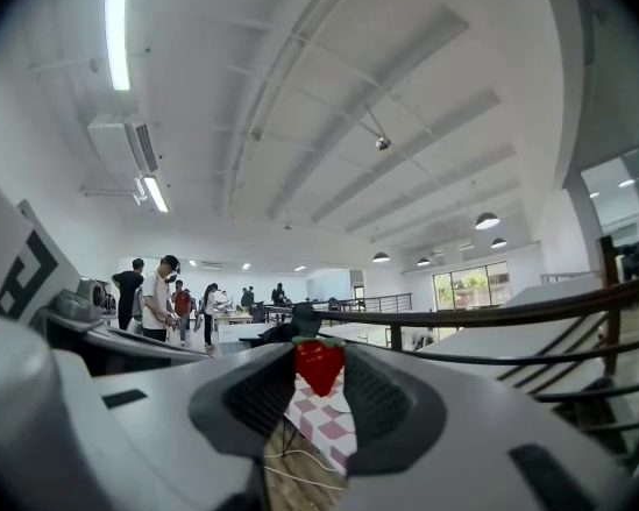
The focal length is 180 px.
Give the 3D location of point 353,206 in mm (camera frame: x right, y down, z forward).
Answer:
(903, -1312, 4577)

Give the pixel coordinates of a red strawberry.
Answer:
[320,366]

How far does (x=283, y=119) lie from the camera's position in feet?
6.855

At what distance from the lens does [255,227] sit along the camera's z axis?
14.737ft

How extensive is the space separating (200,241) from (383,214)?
4836 mm

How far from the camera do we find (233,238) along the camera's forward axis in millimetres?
4229

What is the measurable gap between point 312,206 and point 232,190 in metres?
2.109

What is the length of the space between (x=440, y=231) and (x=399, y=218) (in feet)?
5.404

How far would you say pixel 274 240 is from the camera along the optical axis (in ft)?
15.285

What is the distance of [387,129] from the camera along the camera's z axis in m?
2.411

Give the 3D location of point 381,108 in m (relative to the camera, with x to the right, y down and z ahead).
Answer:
(0.889, -2.135, 2.047)

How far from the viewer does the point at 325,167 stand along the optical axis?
10.554 ft

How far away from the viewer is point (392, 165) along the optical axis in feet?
10.021

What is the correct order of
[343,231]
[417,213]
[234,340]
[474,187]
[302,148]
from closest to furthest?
[234,340], [302,148], [474,187], [417,213], [343,231]

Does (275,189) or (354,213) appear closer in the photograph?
(275,189)

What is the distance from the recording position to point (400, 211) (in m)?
4.511

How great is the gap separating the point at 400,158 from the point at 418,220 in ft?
8.340

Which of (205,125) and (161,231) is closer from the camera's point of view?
(205,125)
